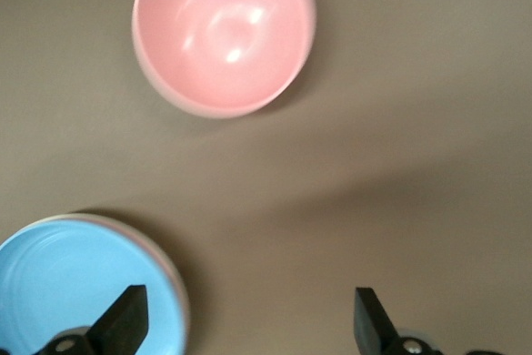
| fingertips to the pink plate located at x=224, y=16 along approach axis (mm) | 166 |
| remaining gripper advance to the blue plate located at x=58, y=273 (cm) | 17.6 |
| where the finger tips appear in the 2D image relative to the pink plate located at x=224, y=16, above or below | below |
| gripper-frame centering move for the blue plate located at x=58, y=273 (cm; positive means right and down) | [-20.4, 6.5] |
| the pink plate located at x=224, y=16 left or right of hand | left |
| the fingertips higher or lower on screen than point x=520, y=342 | higher |
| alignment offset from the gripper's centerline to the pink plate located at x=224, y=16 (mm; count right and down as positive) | [-35, -174] |
